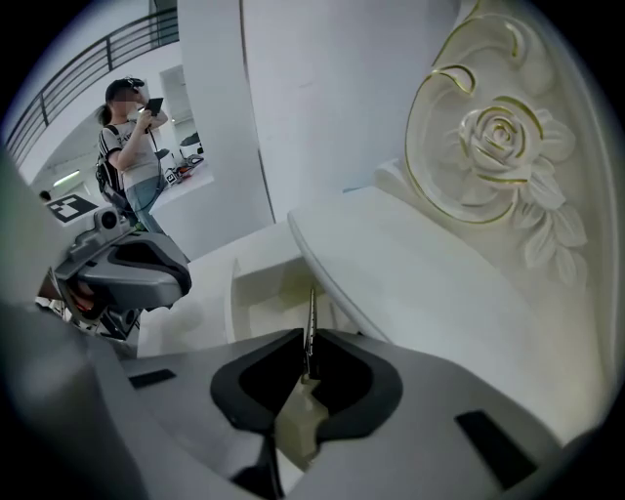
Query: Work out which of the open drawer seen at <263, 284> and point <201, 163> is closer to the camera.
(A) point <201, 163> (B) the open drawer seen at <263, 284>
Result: (B)
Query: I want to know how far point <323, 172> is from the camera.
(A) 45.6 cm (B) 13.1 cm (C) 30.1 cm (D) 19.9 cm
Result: (C)
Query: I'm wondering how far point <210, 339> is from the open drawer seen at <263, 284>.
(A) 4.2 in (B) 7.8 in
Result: (A)
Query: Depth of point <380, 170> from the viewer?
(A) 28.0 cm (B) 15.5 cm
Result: (B)
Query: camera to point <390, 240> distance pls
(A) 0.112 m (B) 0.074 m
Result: (A)
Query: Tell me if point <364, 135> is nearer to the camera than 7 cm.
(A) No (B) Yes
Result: (A)
